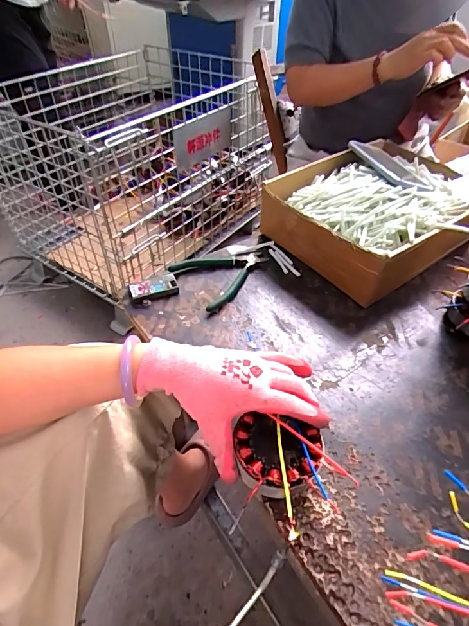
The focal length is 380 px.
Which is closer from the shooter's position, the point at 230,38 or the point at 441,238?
the point at 441,238

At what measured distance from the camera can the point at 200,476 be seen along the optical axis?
71.0cm

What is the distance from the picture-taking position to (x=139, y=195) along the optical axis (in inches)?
61.70

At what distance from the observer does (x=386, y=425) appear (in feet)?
1.377

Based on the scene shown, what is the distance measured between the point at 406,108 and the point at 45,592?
104.2 cm

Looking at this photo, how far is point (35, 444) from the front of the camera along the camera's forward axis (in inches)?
14.20

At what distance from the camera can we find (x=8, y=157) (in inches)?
44.29

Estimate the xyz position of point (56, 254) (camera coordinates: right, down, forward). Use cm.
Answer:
(-60.0, -19.6, 129.0)

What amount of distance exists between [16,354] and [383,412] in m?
0.389

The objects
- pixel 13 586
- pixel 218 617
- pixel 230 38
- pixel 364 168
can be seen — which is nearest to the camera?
pixel 13 586

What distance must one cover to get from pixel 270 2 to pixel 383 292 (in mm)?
1624

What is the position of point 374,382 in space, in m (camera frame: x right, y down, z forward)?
(0.168, 0.083, 0.459)

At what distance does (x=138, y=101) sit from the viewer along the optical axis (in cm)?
179.0

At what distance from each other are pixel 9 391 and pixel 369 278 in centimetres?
43.2

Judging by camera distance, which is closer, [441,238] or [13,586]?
[13,586]

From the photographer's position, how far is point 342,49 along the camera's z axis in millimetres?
830

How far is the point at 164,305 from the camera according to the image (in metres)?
0.539

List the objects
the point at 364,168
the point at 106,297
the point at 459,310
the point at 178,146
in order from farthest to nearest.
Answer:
the point at 106,297 > the point at 178,146 > the point at 364,168 > the point at 459,310

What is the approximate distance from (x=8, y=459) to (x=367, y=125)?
0.950 meters

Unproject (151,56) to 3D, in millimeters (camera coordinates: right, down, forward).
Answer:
(-339, -1045, 1556)

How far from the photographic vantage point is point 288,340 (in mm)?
498

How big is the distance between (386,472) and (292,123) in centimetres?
103.8
